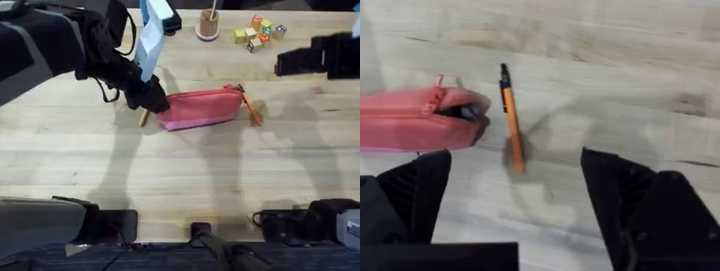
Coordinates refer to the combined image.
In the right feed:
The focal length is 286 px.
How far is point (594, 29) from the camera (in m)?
0.368
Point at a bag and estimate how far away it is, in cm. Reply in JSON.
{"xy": [394, 121], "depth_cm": 32.0}
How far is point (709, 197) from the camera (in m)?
0.358
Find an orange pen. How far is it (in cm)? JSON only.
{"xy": [511, 118], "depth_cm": 37.9}
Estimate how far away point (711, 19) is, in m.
0.349
